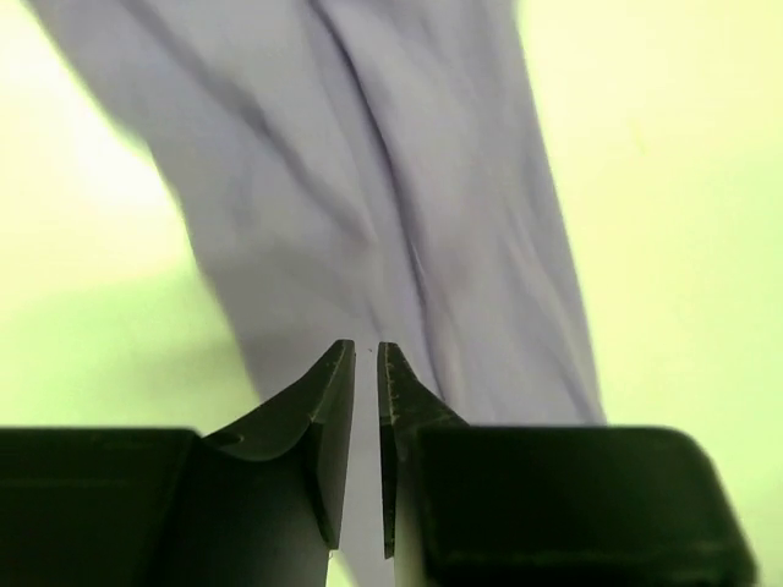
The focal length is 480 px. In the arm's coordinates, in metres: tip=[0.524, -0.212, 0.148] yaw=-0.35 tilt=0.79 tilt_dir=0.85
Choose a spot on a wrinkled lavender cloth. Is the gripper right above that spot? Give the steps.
Wrinkled lavender cloth: pixel (367, 184)
Going straight down, the gripper lands at: (295, 294)
Error right in the picture ~ 0.042 m
Error up in the picture ~ 0.060 m
Picture right, in the arm's axes = (cos(yaw), sin(yaw)) = (cos(-0.35), sin(-0.35)) = (0.939, -0.343)
Picture up, in the arm's axes = (-sin(yaw), cos(yaw)) = (0.343, 0.939)
Move = error right * picture right + error up * picture up = 0.042 * (0.939, -0.343) + 0.060 * (0.343, 0.939) = (0.060, 0.042) m
Target = tip + move = (0.524, -0.212) + (0.060, 0.042) = (0.584, -0.170) m
Distance to move = sqrt(0.060**2 + 0.042**2) = 0.073 m
Lined up (within 0.02 m)? 0.073 >= 0.02, so no
